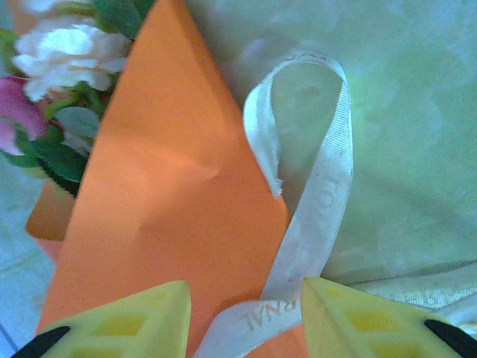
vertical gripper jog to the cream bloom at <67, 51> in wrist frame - Up: 7 centimetres.
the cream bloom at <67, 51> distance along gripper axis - 9 centimetres.
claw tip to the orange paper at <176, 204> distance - 9 centimetres.
